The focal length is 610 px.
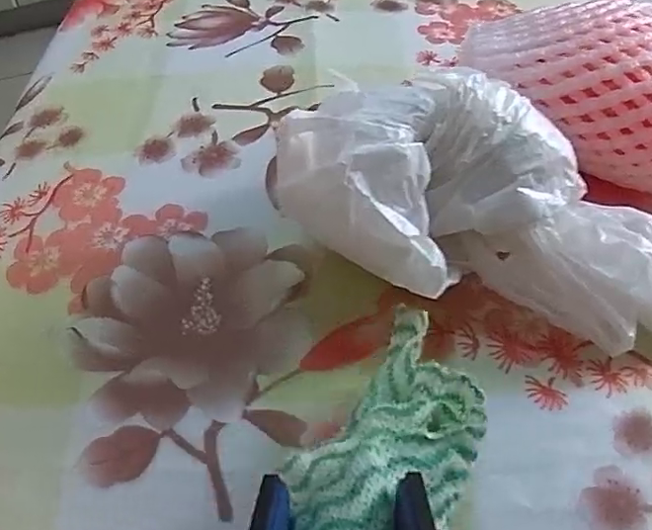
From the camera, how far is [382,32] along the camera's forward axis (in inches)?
11.73

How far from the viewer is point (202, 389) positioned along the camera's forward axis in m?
0.17

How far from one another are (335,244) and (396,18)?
194 mm

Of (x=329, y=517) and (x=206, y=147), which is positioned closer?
(x=329, y=517)

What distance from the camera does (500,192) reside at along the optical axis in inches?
6.48

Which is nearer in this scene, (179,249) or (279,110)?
(179,249)

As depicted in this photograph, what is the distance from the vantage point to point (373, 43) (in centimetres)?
29.0

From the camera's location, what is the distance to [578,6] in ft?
0.69

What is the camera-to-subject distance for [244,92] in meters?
0.26

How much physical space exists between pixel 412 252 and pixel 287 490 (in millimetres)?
69

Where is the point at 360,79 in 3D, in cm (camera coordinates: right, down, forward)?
(1.5, -8.5, 26.9)

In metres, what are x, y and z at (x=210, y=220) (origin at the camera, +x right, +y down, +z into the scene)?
(-0.041, -0.016, 0.215)

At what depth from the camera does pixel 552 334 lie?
184 mm

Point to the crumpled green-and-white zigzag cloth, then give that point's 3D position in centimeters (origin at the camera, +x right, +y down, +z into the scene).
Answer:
(381, 486), at (1.1, 4.4, 11.5)

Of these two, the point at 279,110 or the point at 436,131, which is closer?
the point at 436,131

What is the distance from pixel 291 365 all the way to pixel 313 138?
0.219 feet

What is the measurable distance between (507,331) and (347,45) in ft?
0.56

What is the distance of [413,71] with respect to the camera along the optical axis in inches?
10.78

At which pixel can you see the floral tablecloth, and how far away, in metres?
(169, 160), 0.236 metres
